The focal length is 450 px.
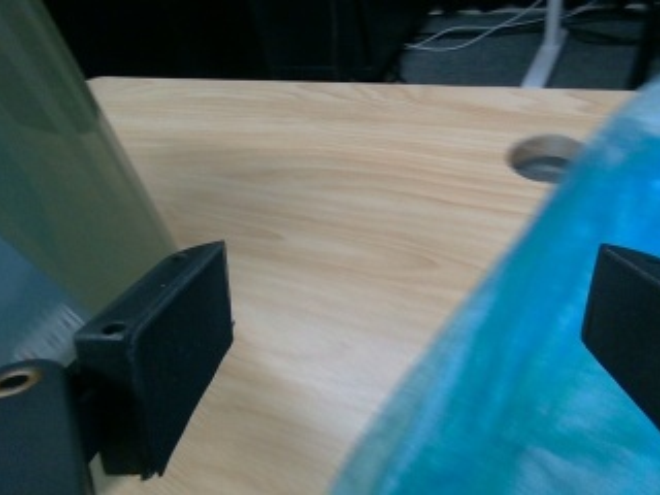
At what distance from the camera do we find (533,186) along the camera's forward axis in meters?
0.256

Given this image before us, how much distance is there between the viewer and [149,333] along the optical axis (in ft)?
0.221

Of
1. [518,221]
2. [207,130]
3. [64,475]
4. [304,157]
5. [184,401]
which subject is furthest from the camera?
[207,130]

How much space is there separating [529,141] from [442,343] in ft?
0.533

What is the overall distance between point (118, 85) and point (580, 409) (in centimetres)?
56.2

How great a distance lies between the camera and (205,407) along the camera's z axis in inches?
8.30

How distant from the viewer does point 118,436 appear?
67 millimetres

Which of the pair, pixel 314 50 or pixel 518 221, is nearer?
pixel 518 221

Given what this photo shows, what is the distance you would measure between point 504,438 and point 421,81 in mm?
1596

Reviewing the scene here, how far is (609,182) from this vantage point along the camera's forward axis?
0.778 ft

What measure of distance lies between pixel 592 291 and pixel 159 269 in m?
0.088

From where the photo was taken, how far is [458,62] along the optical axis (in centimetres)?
162.1

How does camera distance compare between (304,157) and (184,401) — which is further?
(304,157)

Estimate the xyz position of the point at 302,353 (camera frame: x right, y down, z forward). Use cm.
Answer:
(-1.3, 5.1, 21.8)

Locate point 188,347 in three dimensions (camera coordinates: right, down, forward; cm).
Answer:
(-2.4, 1.7, 8.0)

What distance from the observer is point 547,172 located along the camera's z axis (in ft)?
0.857

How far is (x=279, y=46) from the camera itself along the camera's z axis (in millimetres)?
1489

